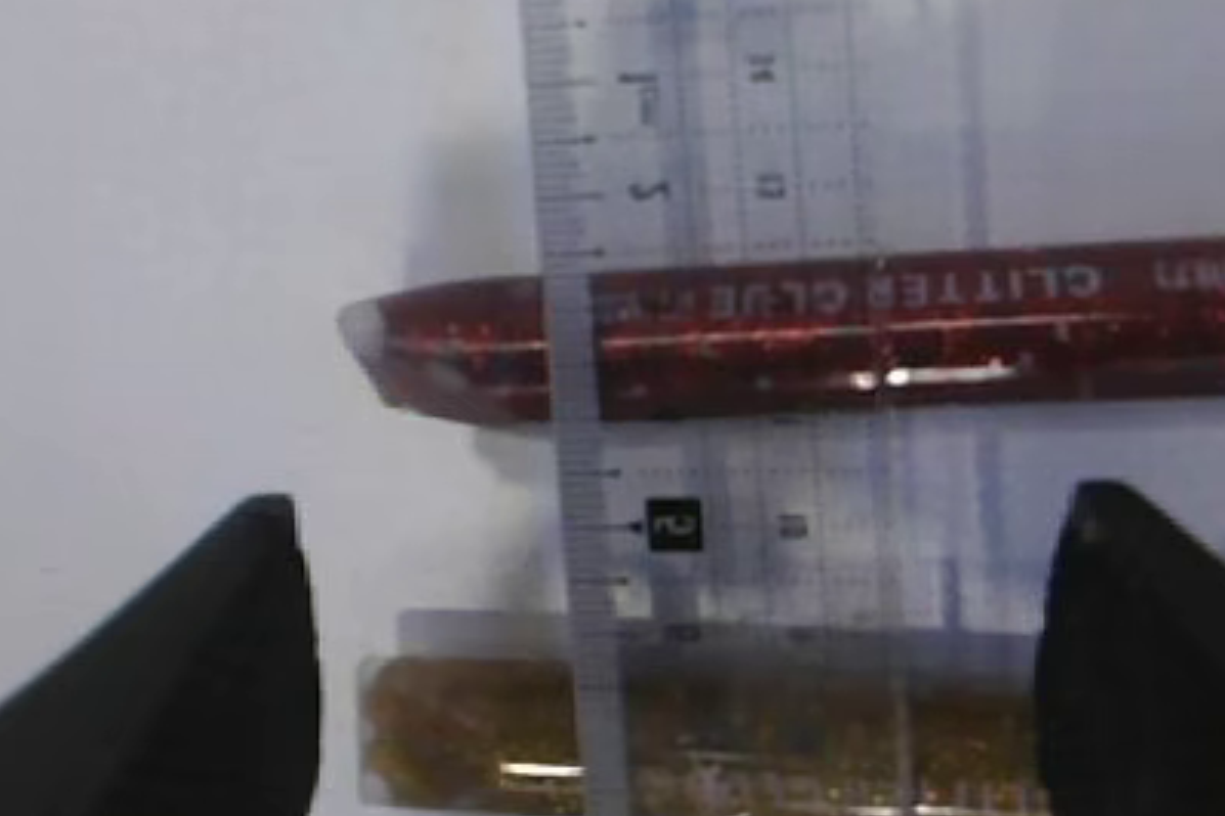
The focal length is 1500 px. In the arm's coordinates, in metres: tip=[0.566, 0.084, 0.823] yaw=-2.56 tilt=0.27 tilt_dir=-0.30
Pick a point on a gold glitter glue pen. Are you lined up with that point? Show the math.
Gold glitter glue pen: pixel (864, 753)
Where the gripper would land: (700, 451)
Gap right in the image ≈ 0.016 m
Gap up in the image ≈ -0.028 m
Image right, in the arm's axes = (cos(yaw), sin(yaw)) = (cos(-2.56), sin(-2.56)) = (-0.836, -0.549)
Image up, in the arm's axes = (-sin(yaw), cos(yaw)) = (0.549, -0.836)
Move = gap right × image right + gap up × image up = 0.016 × (-0.836, -0.549) + (-0.028) × (0.549, -0.836) = (-0.029, 0.015) m
New position = tip + move = (0.566, 0.084) + (-0.029, 0.015) = (0.537, 0.099) m
Length of the move = √((-0.029)² + 0.015²) = 0.033 m
Lined up (within 0.02 m)? 0.033 ≥ 0.02, so no
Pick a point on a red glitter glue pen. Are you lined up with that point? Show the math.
Red glitter glue pen: pixel (990, 320)
Where the gripper would land: (700, 451)
Gap right in the image ≈ 0.025 m
Gap up in the image ≈ 0.013 m
Image right, in the arm's axes = (cos(yaw), sin(yaw)) = (cos(-2.56), sin(-2.56)) = (-0.836, -0.549)
Image up, in the arm's axes = (-sin(yaw), cos(yaw)) = (0.549, -0.836)
Move = gap right × image right + gap up × image up = 0.025 × (-0.836, -0.549) + 0.013 × (0.549, -0.836) = (-0.014, -0.025) m
New position = tip + move = (0.566, 0.084) + (-0.014, -0.025) = (0.552, 0.059) m
Length of the move = √((-0.014)² + (-0.025)²) = 0.029 m
Lined up (within 0.02 m)? 0.029 ≥ 0.02, so no
